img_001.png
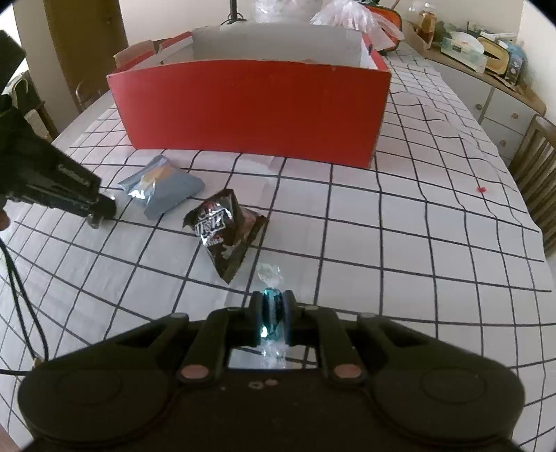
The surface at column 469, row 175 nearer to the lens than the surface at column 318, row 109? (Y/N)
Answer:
N
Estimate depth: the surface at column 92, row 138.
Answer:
31.0 cm
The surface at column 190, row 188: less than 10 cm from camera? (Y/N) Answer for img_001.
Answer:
N
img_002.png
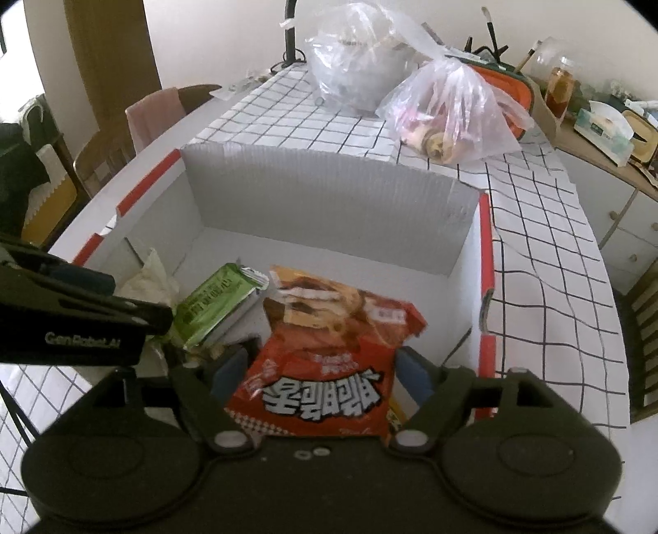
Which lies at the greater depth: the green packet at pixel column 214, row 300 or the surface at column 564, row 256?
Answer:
The surface at column 564, row 256
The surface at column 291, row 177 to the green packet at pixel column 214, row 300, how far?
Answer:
12.2 cm
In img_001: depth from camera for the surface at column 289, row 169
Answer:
24.2 cm
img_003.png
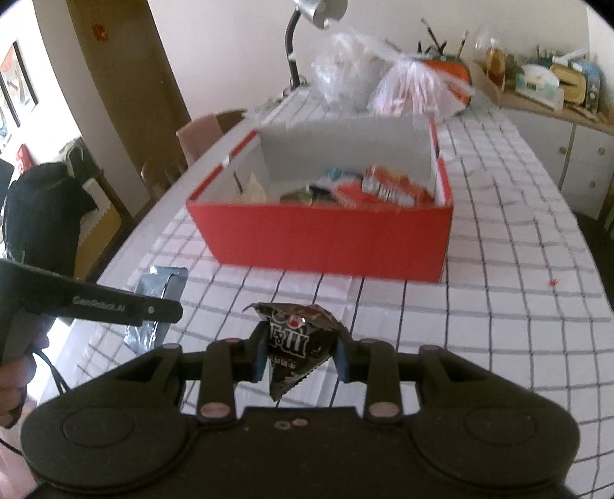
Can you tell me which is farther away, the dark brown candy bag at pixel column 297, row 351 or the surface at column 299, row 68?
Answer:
The surface at column 299, row 68
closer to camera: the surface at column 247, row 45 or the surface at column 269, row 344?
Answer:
The surface at column 269, row 344
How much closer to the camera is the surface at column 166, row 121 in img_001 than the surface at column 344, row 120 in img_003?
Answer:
14.2 cm
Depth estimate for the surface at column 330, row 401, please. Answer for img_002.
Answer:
11.6 cm
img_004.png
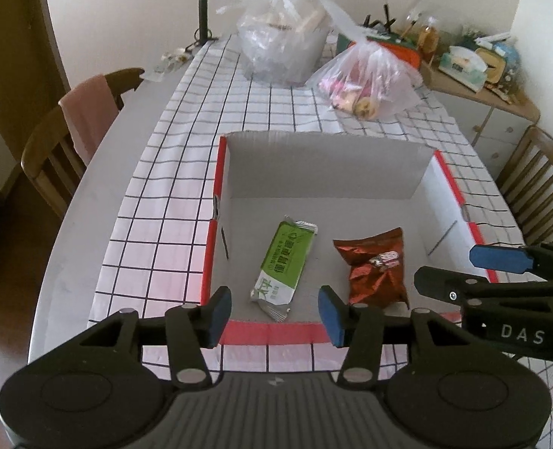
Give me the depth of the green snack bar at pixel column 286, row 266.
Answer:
30.6 cm
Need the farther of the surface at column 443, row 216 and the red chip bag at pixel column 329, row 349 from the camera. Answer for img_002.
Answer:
The surface at column 443, row 216
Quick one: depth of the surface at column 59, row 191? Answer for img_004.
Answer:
57.5 cm
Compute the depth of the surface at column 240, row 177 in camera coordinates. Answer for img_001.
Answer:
23.8 cm
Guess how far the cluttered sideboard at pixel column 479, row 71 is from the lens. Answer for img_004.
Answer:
63.2 cm
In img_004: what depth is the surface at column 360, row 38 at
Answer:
42.7 cm
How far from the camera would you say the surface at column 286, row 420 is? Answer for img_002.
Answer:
11.0 cm
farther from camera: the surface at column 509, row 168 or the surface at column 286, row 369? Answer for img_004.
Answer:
The surface at column 509, row 168
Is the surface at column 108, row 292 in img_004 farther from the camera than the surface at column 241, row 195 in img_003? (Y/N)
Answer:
N
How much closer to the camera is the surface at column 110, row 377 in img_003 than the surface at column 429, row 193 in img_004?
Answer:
28.1 cm
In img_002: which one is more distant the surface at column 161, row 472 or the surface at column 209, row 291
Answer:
The surface at column 209, row 291
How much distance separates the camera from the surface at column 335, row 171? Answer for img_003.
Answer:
40.3 cm
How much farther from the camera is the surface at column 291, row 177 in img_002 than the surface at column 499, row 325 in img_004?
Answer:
15.6 cm
